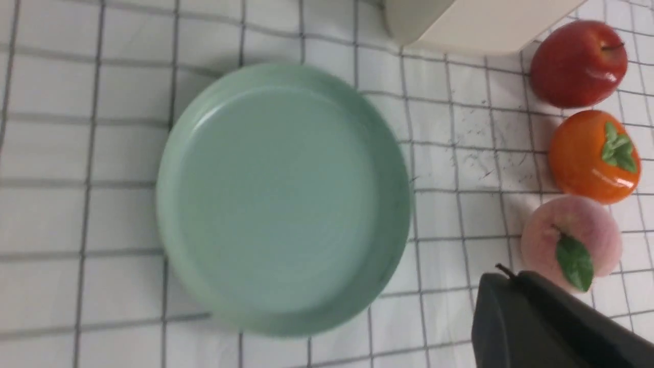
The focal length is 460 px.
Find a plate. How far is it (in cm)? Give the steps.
Location: (283, 199)
Edges: (262, 334), (305, 66)
Span in pixels = √((305 - 262)² + (334 - 66)²) = 271 px
Real span ≈ 19.1 cm
Distance = focal length × real span / span in pixels = 460 × 19.1 / 271 = 32.4 cm
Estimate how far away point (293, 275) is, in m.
0.321
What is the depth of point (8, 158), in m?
0.270
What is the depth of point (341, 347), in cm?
32.8
